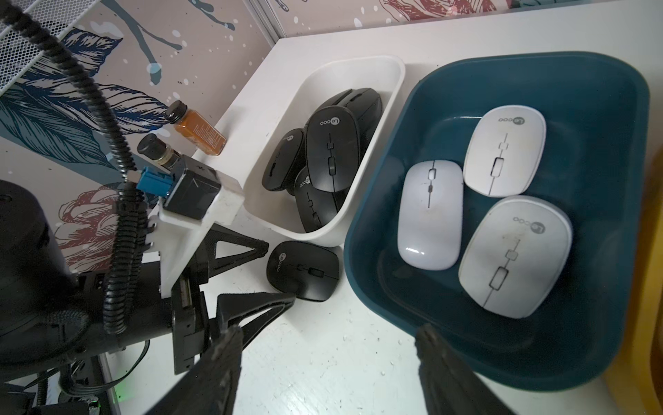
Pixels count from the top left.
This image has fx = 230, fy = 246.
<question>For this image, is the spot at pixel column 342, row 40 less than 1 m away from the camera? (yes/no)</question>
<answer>yes</answer>
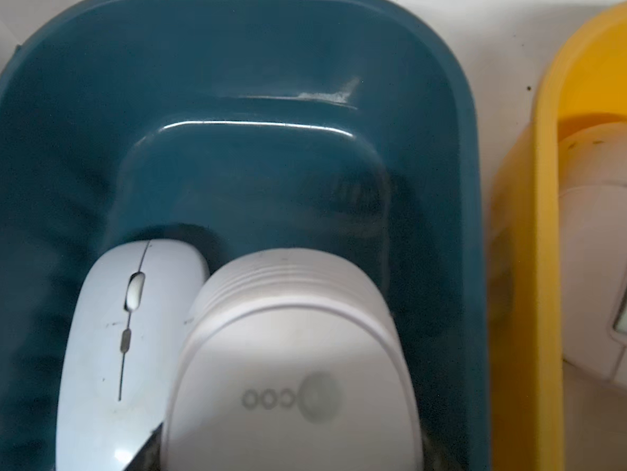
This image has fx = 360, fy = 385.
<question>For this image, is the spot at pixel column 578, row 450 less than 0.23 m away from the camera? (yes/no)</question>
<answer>yes</answer>
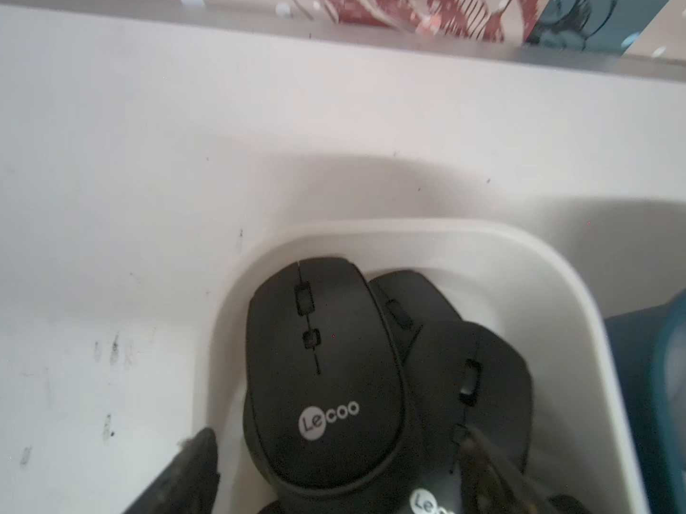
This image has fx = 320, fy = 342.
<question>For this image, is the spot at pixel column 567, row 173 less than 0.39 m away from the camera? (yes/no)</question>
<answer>yes</answer>
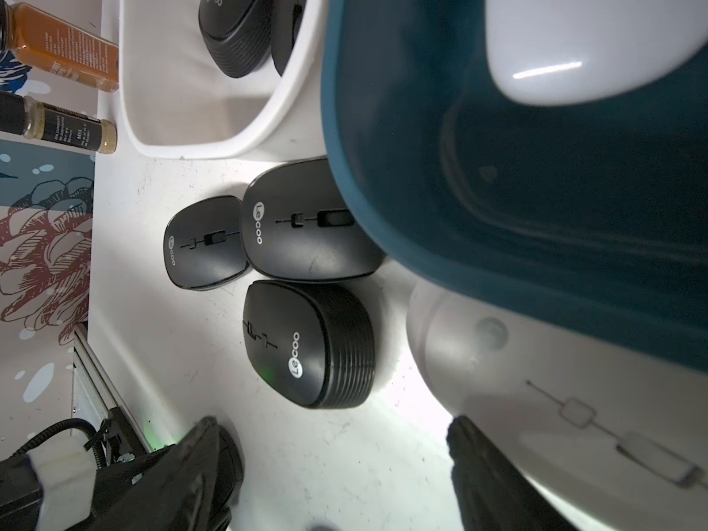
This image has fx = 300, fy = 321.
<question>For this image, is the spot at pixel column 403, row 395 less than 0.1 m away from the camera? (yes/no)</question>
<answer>no</answer>
